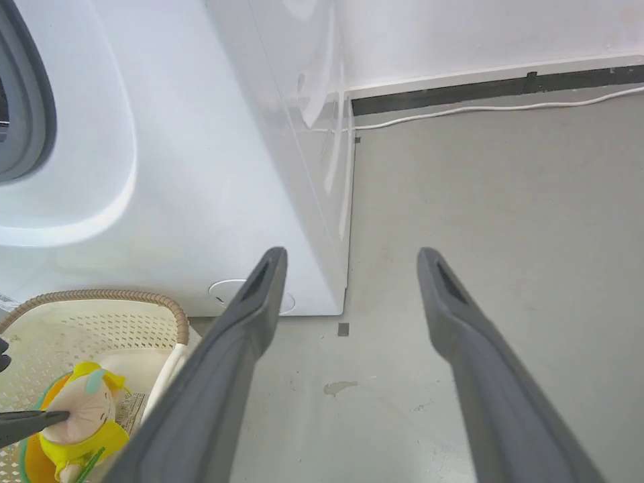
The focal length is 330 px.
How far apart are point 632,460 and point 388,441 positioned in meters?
0.265

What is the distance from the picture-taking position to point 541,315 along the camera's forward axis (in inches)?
16.95

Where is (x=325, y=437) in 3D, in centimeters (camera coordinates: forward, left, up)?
(41.3, -0.4, -24.7)

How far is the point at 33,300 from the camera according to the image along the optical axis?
1.471ft

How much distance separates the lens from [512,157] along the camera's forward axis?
59.8 cm

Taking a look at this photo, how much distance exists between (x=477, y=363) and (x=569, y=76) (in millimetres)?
826

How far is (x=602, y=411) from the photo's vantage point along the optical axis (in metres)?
0.352

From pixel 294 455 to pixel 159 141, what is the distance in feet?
1.271

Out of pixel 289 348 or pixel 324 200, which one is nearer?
pixel 324 200

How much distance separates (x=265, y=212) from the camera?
293mm

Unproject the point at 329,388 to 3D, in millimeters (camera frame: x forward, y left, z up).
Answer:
(447, -10, -199)

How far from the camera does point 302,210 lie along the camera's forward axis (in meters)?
0.301

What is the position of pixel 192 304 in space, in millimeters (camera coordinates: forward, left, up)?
(476, 184, -89)

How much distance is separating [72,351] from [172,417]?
59.2 cm

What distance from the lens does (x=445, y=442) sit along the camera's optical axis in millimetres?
377

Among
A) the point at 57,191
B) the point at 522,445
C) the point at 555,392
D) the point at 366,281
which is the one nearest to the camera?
the point at 522,445

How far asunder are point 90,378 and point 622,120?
3.146 feet

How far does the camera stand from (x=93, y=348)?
1.736ft

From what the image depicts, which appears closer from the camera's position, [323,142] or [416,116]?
[323,142]

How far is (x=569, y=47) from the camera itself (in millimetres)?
601

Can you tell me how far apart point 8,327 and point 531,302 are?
2.325 ft

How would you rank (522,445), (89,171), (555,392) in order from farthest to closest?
(555,392)
(89,171)
(522,445)

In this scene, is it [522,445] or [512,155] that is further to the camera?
[512,155]
